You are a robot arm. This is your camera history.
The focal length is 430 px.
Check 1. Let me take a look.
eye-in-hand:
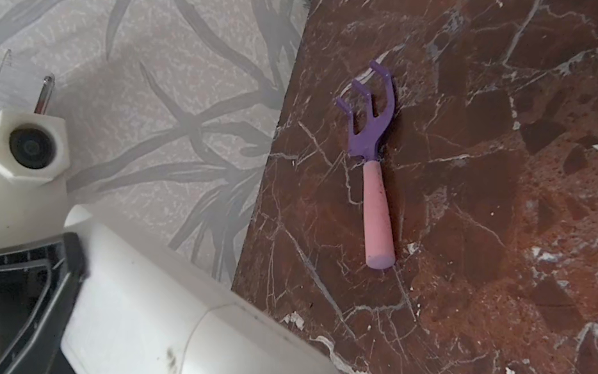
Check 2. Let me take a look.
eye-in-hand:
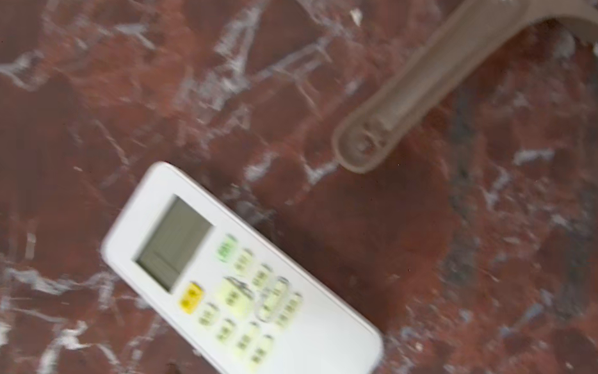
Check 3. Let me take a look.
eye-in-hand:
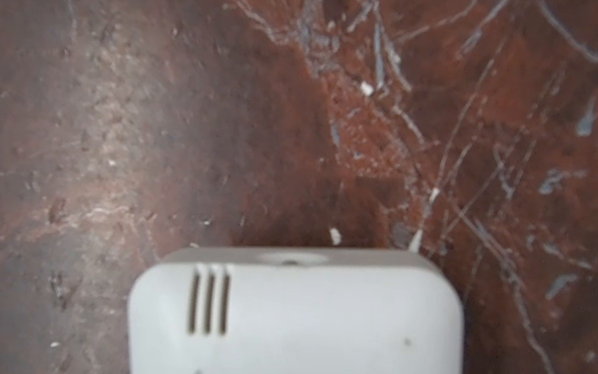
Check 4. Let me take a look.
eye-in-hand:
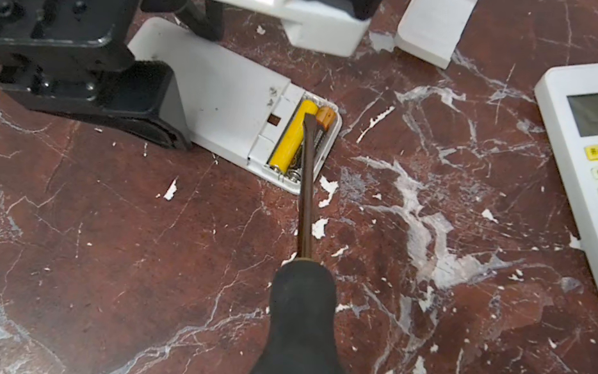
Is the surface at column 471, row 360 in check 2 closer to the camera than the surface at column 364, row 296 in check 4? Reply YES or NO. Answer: YES.
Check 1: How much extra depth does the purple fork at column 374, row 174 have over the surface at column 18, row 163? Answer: Approx. 213 millimetres.
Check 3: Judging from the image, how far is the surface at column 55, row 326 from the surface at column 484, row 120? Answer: Approx. 108 millimetres.
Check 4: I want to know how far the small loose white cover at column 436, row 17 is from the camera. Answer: Approx. 282 millimetres.
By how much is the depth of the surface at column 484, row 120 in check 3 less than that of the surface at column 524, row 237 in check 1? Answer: 195 millimetres.
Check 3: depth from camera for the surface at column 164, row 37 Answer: Approx. 99 millimetres.
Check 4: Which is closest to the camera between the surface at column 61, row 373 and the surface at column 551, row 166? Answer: The surface at column 61, row 373.
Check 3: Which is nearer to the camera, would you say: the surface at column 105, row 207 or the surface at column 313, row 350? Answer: The surface at column 313, row 350.
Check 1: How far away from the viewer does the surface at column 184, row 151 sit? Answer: Approx. 730 millimetres.
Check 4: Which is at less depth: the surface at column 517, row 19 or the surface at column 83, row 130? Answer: The surface at column 83, row 130.
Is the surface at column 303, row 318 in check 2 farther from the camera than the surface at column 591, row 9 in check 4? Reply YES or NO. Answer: NO.
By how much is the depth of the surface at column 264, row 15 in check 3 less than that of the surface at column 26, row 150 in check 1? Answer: 120 millimetres.
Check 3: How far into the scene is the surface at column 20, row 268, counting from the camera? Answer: Approx. 101 millimetres.
